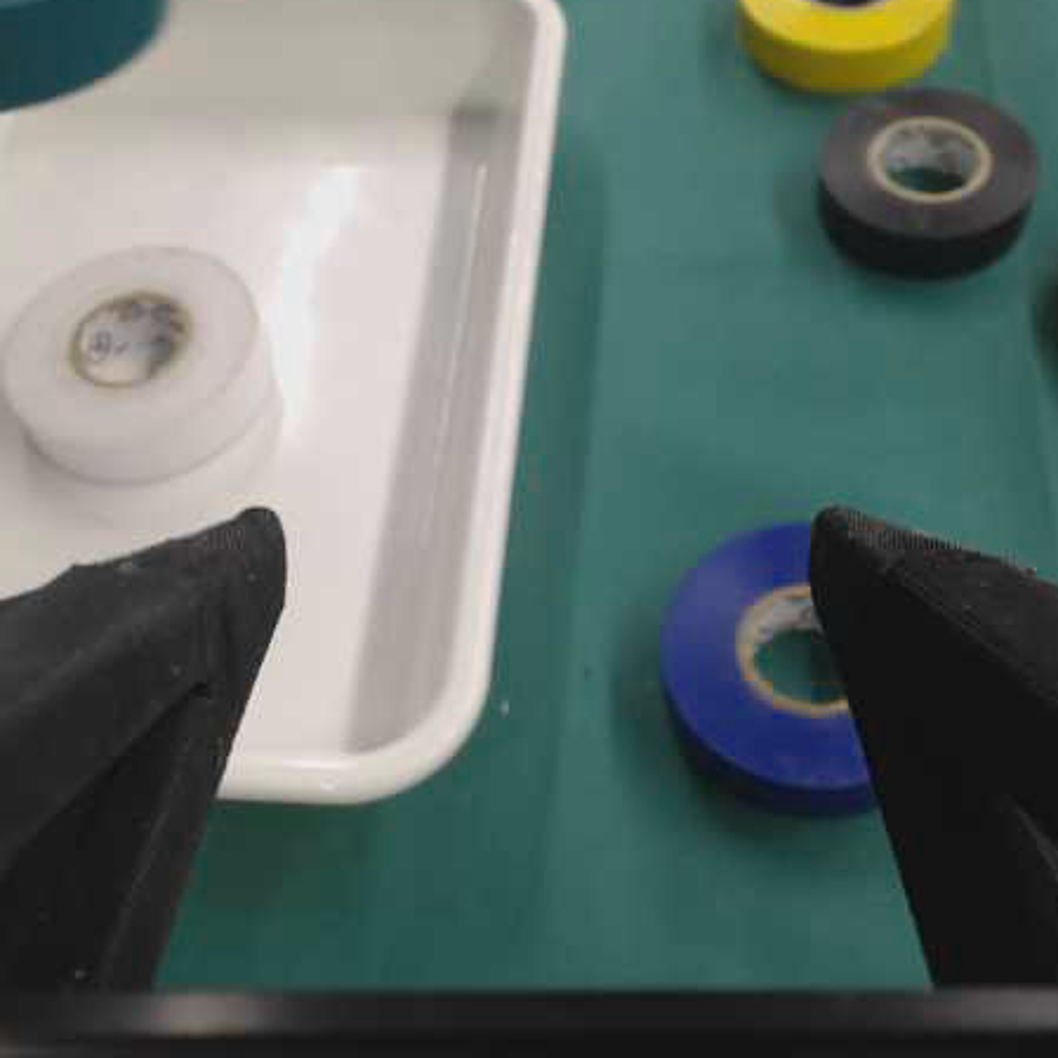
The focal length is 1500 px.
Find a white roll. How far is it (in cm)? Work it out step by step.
Position in the image: (135, 359)
Edges: (23, 423), (254, 307)
Span in the image = √((254 − 23)² + (423 − 307)²) = 258 px
Actual span ≈ 7.5 cm
Distance = focal length × actual span ÷ span in the image = 1500 × 7.5 ÷ 258 = 43.6 cm
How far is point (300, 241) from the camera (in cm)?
49.4
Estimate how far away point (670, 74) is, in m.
0.526
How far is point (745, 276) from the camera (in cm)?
46.9
